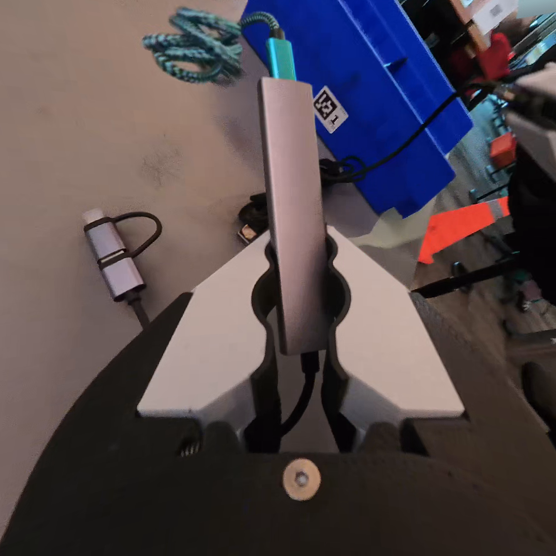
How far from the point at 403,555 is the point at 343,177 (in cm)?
31.0

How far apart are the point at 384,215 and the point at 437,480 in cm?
37.4

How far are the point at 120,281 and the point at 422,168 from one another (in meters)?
0.29

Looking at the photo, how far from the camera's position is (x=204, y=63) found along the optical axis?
11.5cm

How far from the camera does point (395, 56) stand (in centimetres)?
41.6

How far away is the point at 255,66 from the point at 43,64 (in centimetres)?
20.1

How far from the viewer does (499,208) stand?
1.54 meters

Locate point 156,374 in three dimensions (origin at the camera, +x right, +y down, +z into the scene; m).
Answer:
(-0.027, 0.021, 0.074)

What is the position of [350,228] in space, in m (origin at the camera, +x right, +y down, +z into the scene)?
(0.082, -0.056, 0.334)

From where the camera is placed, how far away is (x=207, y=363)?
0.247ft

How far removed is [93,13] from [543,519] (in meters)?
0.35

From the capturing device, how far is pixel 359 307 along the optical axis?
8.8 centimetres

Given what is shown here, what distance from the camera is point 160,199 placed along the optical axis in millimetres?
218

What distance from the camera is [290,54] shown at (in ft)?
0.39

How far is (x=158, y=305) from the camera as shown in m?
0.20

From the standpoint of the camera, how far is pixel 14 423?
14.6cm

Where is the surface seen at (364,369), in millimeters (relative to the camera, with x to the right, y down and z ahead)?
(20, 20, 70)

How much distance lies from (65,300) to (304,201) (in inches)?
5.34
